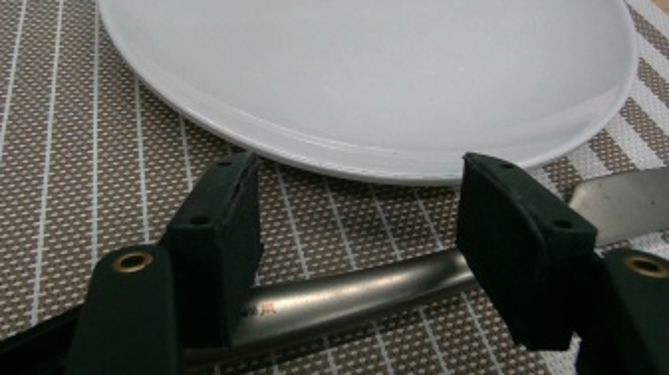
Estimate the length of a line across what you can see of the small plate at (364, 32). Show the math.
Real span ~ 17.3 cm
Opposite edges: (122, 53), (638, 53)
Span in pixels = 638 - 122 = 516 px
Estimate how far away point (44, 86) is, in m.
0.14
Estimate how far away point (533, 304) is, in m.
0.07
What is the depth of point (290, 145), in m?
0.11
